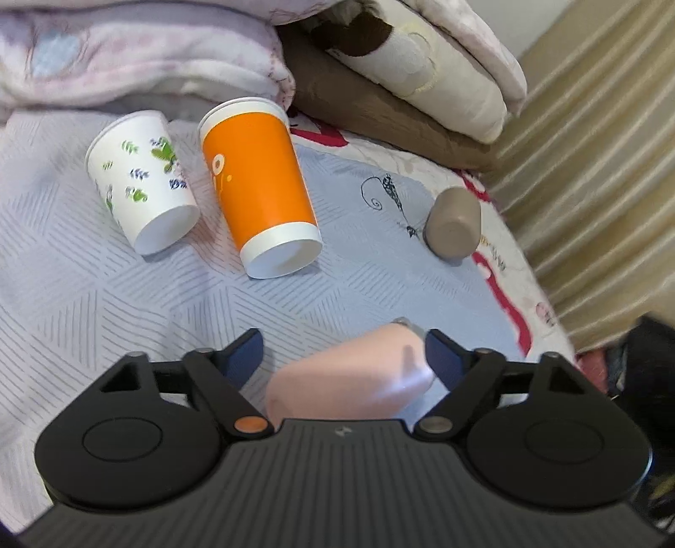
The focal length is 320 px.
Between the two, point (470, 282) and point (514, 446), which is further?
point (470, 282)

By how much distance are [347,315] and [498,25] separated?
1272 millimetres

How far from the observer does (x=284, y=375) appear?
0.155 m

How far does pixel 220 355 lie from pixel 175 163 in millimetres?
139

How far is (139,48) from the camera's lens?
18.7 centimetres

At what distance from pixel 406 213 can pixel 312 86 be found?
0.233 meters

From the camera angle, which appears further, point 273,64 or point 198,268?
point 273,64

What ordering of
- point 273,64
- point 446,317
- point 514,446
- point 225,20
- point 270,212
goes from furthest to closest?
point 446,317, point 273,64, point 225,20, point 270,212, point 514,446

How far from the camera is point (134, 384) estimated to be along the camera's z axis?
0.258 feet

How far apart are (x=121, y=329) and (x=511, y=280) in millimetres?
693

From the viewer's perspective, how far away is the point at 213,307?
19.8 cm

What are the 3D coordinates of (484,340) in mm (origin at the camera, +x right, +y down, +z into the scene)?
(186, 105, 369)

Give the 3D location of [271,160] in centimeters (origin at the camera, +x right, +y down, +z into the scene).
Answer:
(-5.1, -7.3, 22.1)

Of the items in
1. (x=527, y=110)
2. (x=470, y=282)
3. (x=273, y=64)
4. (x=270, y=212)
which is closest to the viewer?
(x=270, y=212)

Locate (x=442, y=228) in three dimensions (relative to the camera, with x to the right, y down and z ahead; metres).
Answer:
(0.130, -0.040, 0.388)

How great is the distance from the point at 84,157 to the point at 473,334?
454 mm

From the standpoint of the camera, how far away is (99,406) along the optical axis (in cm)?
5.4

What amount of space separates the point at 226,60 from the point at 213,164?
0.116m

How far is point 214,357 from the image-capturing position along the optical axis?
0.101 meters

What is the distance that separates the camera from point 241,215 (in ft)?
0.683

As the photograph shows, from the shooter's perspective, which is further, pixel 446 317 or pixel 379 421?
pixel 446 317

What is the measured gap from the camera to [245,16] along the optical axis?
0.804 ft

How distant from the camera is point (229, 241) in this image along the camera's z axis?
0.786 ft
